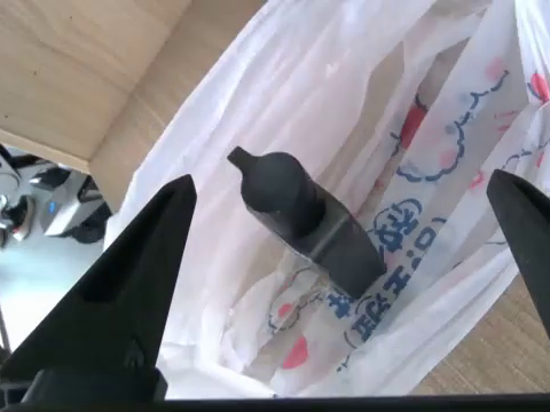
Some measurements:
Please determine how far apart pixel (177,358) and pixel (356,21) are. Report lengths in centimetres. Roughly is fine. 26
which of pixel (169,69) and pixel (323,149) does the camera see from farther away pixel (169,69)
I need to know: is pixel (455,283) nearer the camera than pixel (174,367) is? yes
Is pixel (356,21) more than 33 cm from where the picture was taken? no
